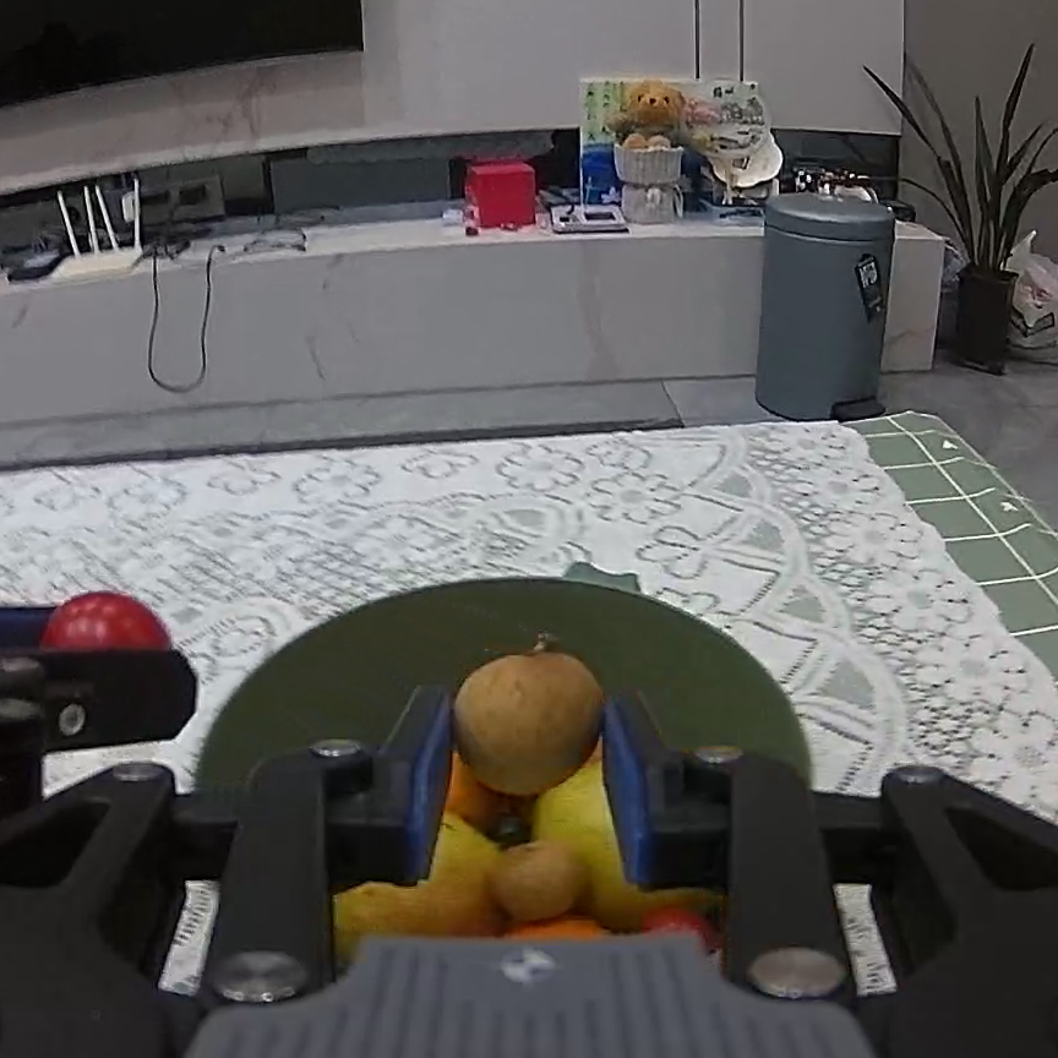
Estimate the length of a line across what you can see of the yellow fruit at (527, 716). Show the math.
Real size: about 2.1 cm
Endpoints: (487, 664), (570, 772)
Size in pixels = sqrt((570 - 487)^2 + (772 - 664)^2) = 136 px
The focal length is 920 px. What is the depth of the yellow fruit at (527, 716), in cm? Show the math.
Distance = focal length * real size / size in pixels = 920 * 2.1 / 136 = 14.2 cm
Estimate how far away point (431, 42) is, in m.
1.78
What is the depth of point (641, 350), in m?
1.86
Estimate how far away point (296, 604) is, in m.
0.50
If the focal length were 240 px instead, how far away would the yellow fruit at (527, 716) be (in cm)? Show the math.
Distance = focal length * real size / size in pixels = 240 * 2.1 / 136 = 3.7 cm
